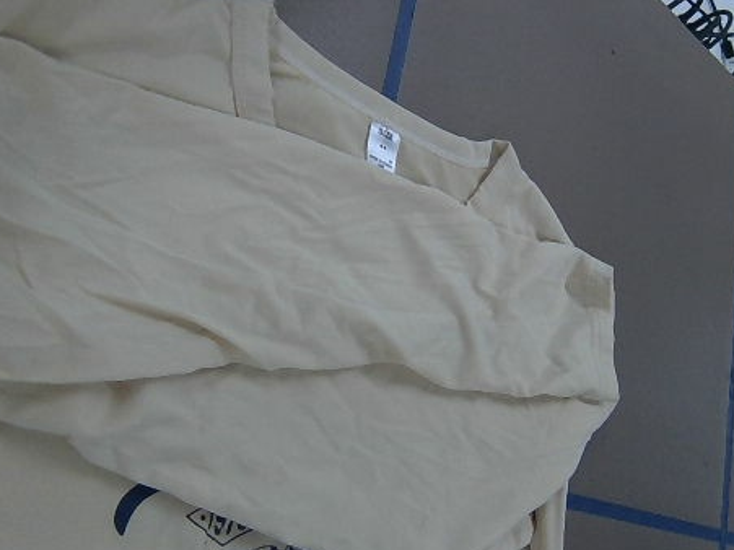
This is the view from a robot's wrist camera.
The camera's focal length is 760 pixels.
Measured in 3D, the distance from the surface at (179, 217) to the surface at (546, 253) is 24 cm.
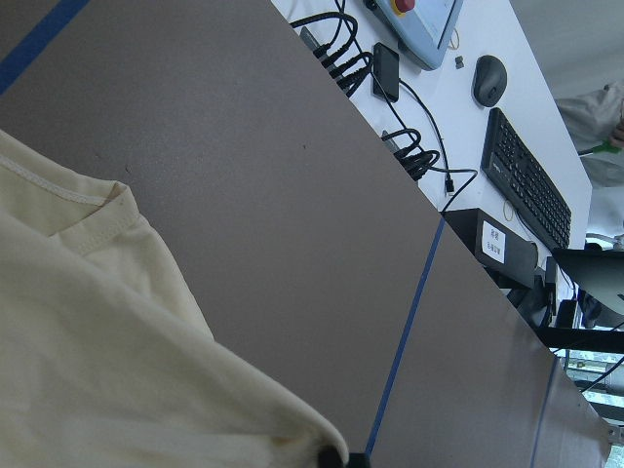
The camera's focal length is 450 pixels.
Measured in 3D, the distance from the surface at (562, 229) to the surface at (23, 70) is 114 cm.
